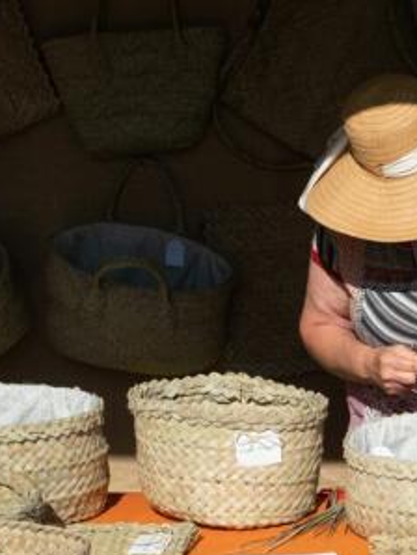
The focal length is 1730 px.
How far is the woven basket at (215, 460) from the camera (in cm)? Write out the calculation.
Endpoints: (135, 450), (323, 450)
Real span ≈ 30.8 cm
Span in the image = 323 - 135 = 188 px
Depth = focal length * real span / span in the image = 1730 * 30.8 / 188 = 283.4 cm
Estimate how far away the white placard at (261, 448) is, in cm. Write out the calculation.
Endpoints: (234, 448), (282, 448)
Real span ≈ 7.9 cm
Span in the image = 282 - 234 = 48 px
Depth = focal length * real span / span in the image = 1730 * 7.9 / 48 = 284.7 cm
